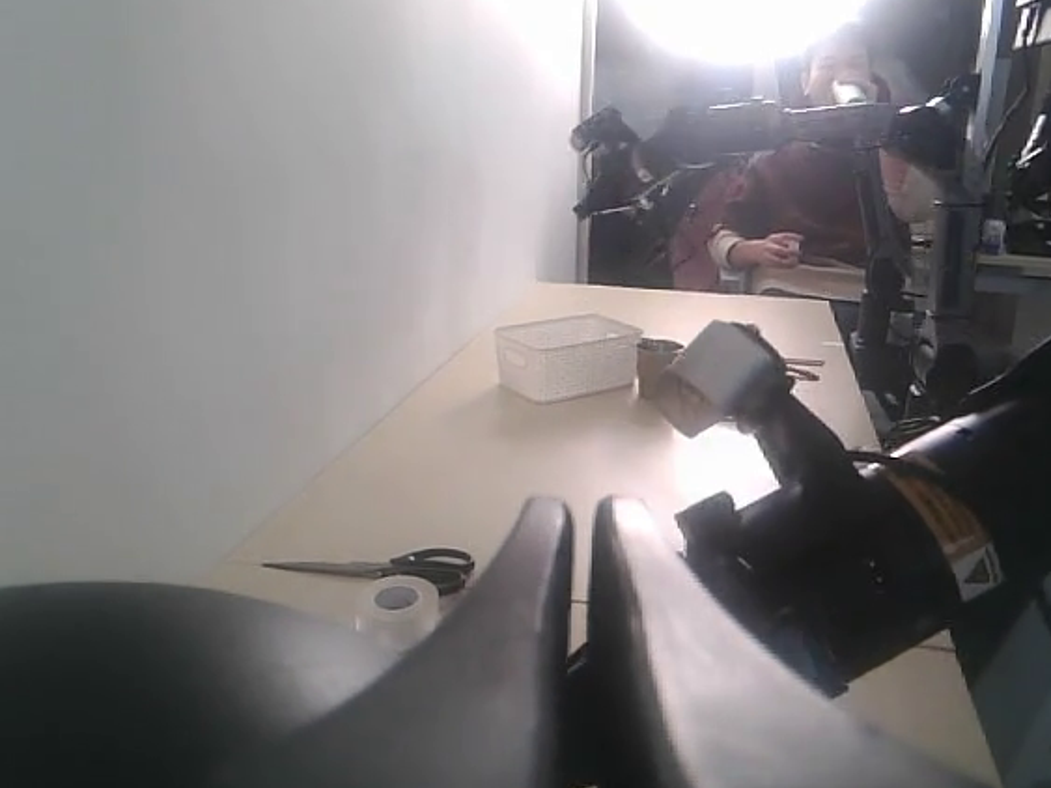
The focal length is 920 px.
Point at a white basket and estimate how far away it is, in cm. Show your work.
Position in the image: (562, 357)
Edge pixels: (498, 369), (634, 347)
Span in pixels = √((634 - 498)² + (369 - 347)²) = 138 px
Actual span ≈ 18.9 cm
Depth = focal length × actual span / span in pixels = 920 × 18.9 / 138 = 126.0 cm
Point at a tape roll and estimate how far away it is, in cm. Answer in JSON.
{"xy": [396, 607], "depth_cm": 73.5}
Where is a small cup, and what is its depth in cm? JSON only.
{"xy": [658, 348], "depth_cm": 126.0}
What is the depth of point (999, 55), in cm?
156.2
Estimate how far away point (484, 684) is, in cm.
7.1
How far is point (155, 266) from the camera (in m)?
0.706
